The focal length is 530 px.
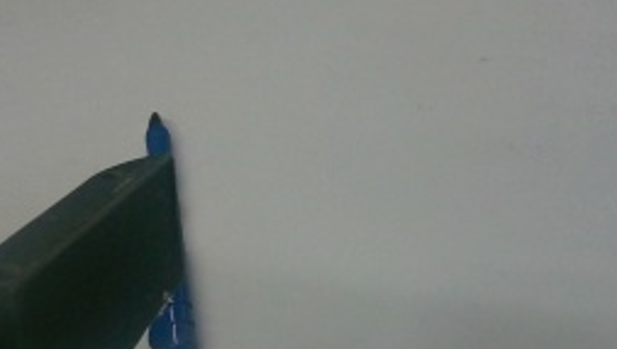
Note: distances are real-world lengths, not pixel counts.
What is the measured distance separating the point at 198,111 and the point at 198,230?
0.266ft

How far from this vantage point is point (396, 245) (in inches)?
8.44

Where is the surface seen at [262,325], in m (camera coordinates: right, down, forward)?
(-0.016, 0.056, 0.204)

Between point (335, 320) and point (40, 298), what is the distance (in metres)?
0.146

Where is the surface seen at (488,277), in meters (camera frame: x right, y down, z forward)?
(0.069, 0.039, 0.197)

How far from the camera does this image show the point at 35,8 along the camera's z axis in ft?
1.359

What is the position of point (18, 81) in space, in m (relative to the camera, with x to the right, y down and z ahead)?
(-0.175, -0.057, 0.348)

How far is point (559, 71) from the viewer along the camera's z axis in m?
0.261

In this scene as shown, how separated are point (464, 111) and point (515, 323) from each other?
0.367ft

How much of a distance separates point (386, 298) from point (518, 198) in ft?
0.233

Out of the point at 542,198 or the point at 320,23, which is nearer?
the point at 542,198

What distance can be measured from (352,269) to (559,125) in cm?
12.1

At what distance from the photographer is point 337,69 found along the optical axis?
297mm

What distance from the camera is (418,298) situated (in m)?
0.197

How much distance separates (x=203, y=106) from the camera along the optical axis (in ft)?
0.977

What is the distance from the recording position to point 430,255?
208 millimetres

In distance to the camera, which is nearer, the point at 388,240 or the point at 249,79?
the point at 388,240

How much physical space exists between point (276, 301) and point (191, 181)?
0.081 metres

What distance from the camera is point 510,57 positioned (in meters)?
0.276

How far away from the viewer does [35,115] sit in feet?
1.052

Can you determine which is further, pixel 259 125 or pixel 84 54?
pixel 84 54

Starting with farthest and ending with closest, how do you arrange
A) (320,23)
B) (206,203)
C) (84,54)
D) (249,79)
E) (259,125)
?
(84,54) → (320,23) → (249,79) → (259,125) → (206,203)

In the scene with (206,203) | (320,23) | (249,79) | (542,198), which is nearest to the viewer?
(542,198)
